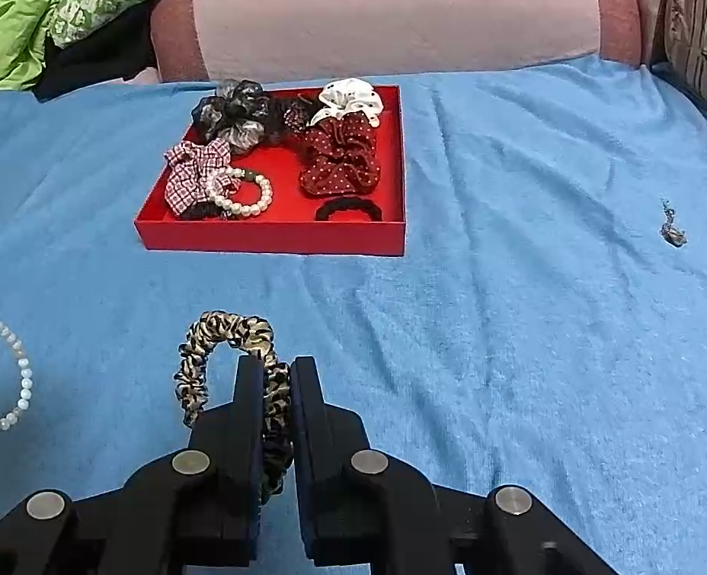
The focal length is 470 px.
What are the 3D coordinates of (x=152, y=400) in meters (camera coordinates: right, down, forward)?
(-0.137, 0.082, 0.299)

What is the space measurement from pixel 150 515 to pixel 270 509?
0.210 meters

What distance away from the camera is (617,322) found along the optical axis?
1.050ft

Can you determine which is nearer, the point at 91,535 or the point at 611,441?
the point at 91,535

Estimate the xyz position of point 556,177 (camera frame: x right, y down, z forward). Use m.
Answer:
(0.208, -0.104, 0.432)

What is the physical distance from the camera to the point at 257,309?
0.354 meters

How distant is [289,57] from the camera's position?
628 millimetres

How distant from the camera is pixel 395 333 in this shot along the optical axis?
0.332m

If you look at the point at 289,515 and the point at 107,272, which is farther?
the point at 107,272

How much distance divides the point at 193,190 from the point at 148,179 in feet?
0.351

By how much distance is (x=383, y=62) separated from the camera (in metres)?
0.633

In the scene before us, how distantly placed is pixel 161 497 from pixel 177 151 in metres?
0.415

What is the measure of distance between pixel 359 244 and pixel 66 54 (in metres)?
0.674

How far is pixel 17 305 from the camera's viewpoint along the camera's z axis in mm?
356

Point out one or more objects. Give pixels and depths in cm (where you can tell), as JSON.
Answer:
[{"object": "leopard-print scrunchie", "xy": [228, 355]}, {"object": "small dark trinket", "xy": [673, 229]}, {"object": "pale bead bracelet", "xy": [3, 371]}, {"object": "red tray", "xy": [270, 237], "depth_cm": 38.0}]

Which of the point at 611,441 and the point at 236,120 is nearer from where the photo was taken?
the point at 611,441

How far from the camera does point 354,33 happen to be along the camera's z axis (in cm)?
60.3

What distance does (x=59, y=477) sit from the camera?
0.832 feet
